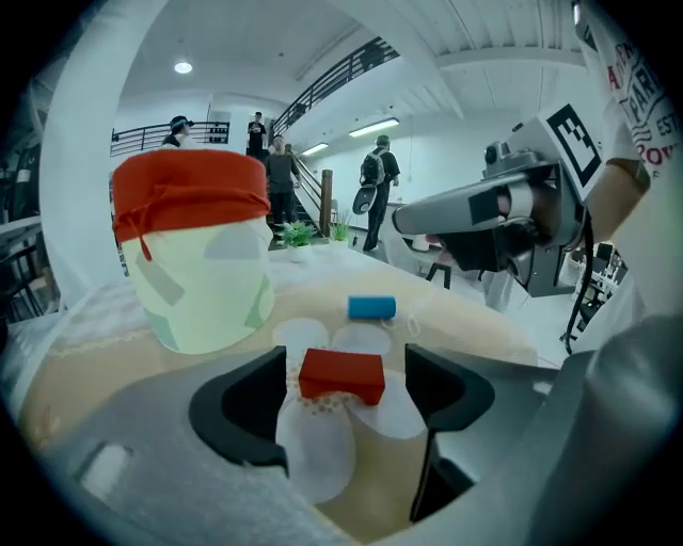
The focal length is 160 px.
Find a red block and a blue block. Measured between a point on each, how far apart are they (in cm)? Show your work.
Red block: at (342, 374), depth ≈ 10.4 cm
Blue block: at (371, 309), depth ≈ 20.1 cm
Gap across the image ≈ 4.4 cm
Depth gap = 20.1 - 10.4 = 9.7 cm
Total distance = √(gap across the image² + depth gap²) = √(4.4² + 9.7²) = 10.7 cm
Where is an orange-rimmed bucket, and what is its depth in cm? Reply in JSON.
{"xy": [197, 251], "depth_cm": 10.2}
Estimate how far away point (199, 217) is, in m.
0.094
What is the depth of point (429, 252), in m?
2.626
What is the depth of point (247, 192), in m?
0.125
